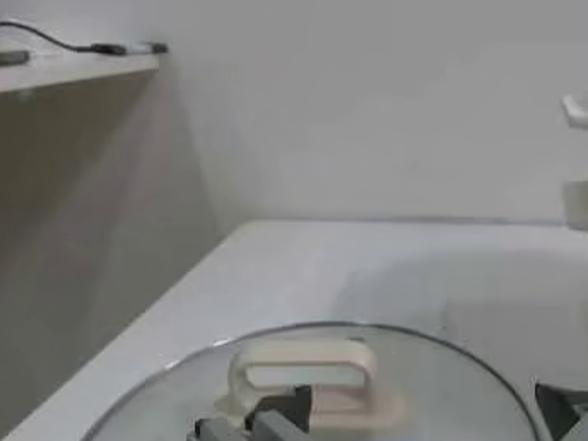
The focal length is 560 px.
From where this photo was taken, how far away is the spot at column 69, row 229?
0.847 metres
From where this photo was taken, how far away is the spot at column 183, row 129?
0.754 metres
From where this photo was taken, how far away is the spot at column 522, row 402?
0.343 metres
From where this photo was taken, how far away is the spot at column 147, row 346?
0.482 metres
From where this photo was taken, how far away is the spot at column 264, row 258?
0.632 metres
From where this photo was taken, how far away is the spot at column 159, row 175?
0.783 metres
